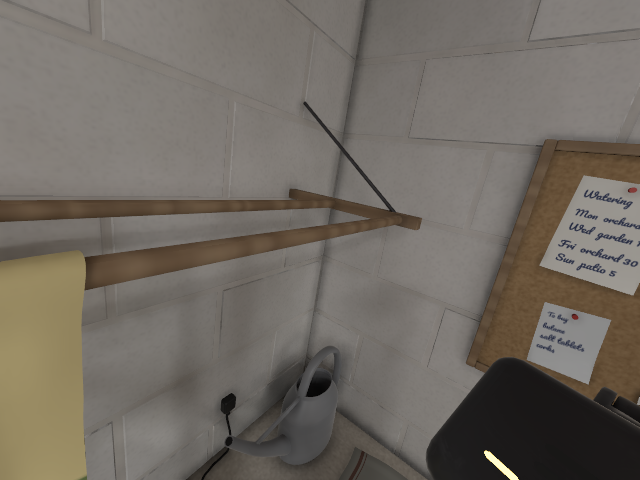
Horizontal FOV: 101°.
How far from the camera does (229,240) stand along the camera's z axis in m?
0.211

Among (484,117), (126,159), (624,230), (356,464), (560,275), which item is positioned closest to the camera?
(126,159)

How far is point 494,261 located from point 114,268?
706mm

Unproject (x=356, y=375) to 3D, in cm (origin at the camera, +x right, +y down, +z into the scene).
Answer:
(12.3, 45.7, 89.3)

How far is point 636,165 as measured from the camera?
0.466 meters

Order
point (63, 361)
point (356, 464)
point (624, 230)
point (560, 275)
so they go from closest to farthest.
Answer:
point (63, 361), point (624, 230), point (560, 275), point (356, 464)

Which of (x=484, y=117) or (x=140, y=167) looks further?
(x=484, y=117)

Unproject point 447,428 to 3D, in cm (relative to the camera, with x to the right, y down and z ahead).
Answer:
(5.6, 8.2, 11.6)

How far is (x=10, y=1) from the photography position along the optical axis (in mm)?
275

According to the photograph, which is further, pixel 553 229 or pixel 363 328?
pixel 363 328

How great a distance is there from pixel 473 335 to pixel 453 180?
1.282 feet

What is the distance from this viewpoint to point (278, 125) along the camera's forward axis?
60.2 centimetres

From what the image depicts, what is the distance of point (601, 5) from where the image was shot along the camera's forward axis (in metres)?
0.476

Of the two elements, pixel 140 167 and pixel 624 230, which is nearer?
pixel 140 167

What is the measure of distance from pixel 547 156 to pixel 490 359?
470 millimetres

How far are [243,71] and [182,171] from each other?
224mm

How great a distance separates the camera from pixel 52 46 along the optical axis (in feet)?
1.004

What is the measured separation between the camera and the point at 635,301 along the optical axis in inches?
19.17

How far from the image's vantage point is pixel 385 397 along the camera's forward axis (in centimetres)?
83.7

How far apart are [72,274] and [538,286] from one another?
739 millimetres

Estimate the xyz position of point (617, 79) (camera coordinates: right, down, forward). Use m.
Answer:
(0.534, -0.288, 0.475)

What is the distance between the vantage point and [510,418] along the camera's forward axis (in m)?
0.109

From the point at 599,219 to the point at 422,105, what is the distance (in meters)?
0.438
